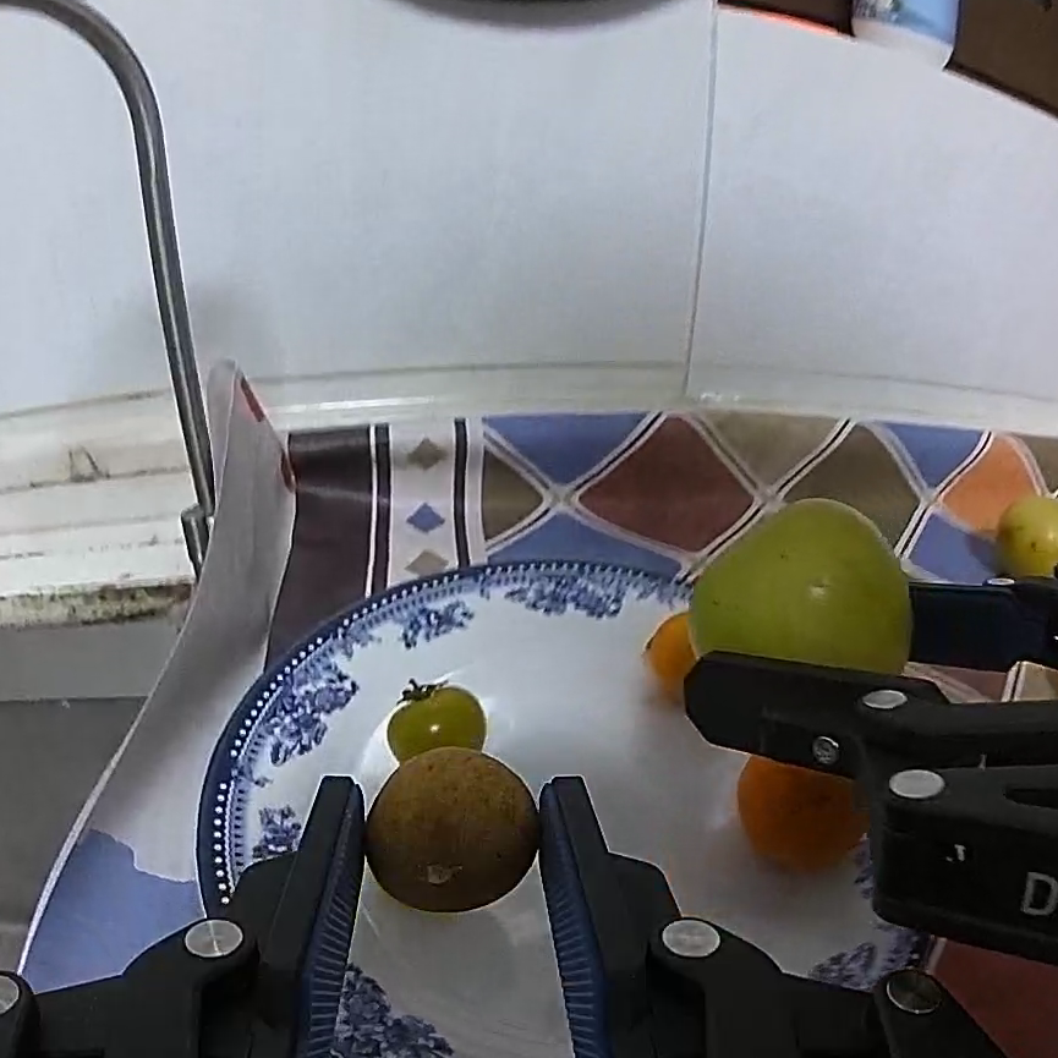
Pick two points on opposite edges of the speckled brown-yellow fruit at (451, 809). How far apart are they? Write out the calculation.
True span ≈ 2.7 cm
Edges: (451, 747), (451, 911)
Span in the image = 911 - 747 = 164 px
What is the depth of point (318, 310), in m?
0.317
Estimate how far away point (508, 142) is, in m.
0.276
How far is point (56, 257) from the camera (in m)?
0.284
